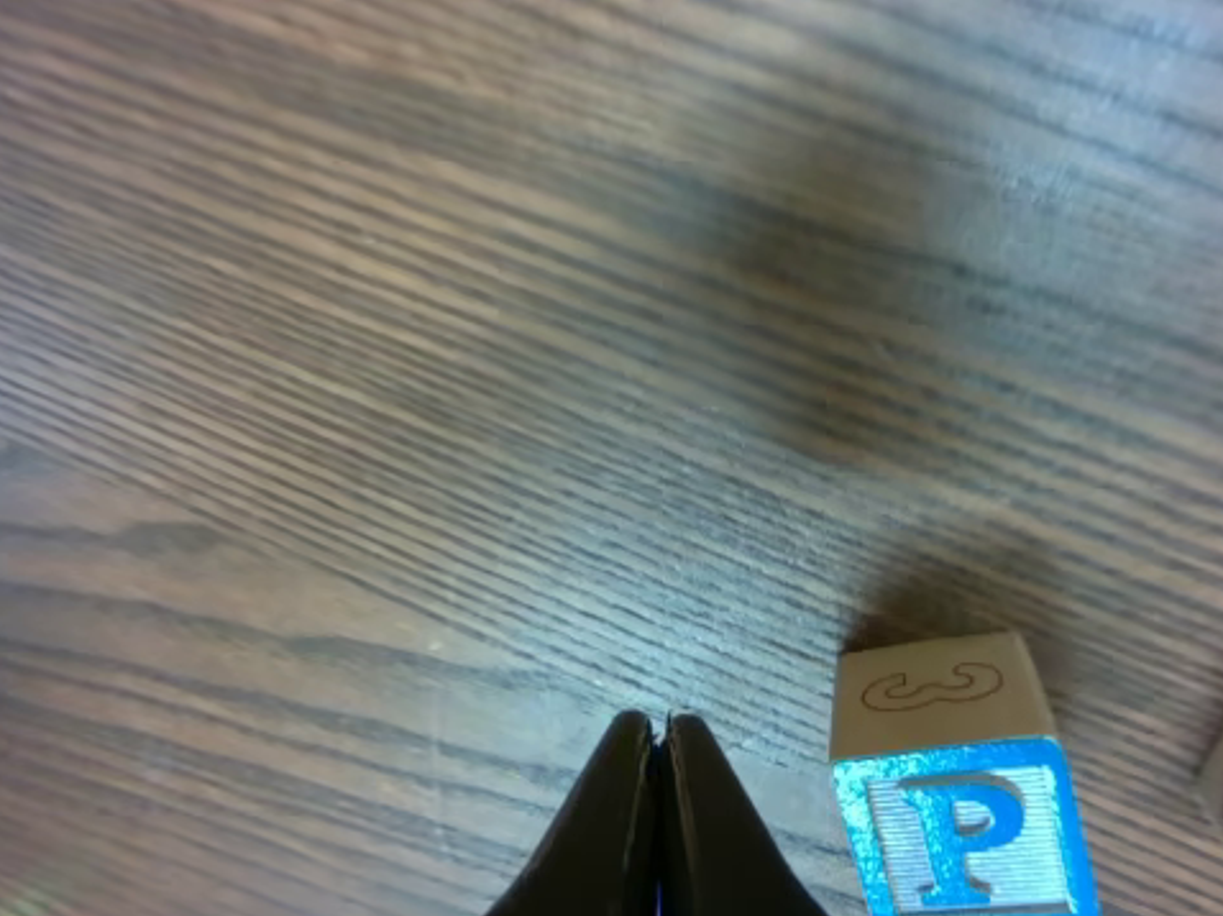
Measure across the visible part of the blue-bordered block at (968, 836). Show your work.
Real size ≈ 2.8 cm
Opposite edges: (853, 850), (1079, 824)
Apparent size = sqrt((1079 - 853)^2 + (850 - 824)^2) = 227 px
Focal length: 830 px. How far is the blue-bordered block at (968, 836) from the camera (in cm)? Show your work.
Depth = focal length * real size / apparent size = 830 * 2.8 / 227 = 10.2 cm
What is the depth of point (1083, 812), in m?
0.137
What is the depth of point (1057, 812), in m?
0.100
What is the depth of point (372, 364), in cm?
14.7
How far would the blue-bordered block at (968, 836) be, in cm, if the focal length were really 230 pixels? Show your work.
Depth = focal length * real size / apparent size = 230 * 2.8 / 227 = 2.8 cm
